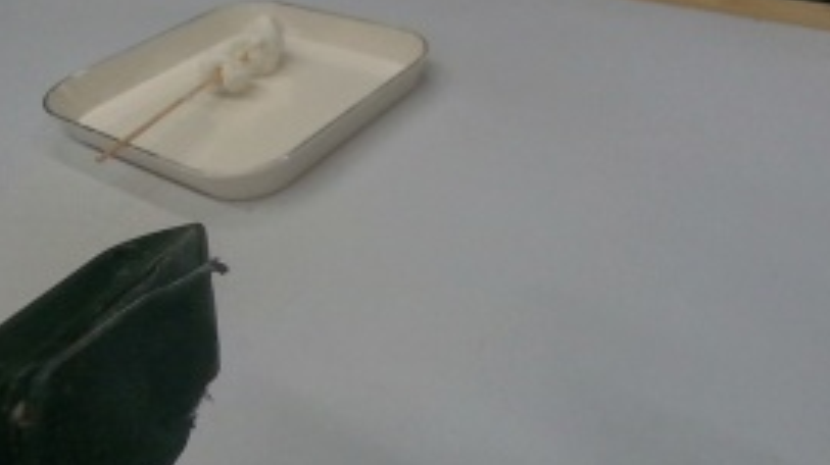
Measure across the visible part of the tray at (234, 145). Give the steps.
True size ~ 15.7 cm
Edges: (121, 156), (400, 28)
Apparent size = sqrt((400 - 121)**2 + (156 - 28)**2) = 307 px
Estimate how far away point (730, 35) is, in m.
0.388
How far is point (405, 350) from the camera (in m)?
0.216
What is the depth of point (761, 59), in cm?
36.3
